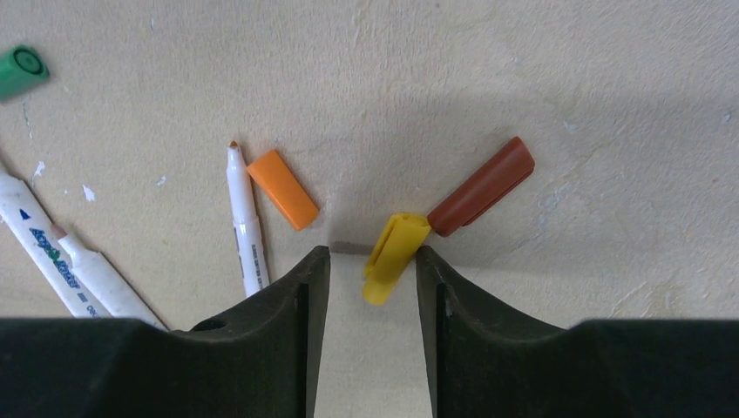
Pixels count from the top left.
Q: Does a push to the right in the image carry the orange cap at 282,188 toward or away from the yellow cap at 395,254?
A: Toward.
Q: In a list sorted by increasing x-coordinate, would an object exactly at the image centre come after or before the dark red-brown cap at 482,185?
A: Before.
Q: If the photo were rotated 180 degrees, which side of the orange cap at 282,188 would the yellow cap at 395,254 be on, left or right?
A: Left.
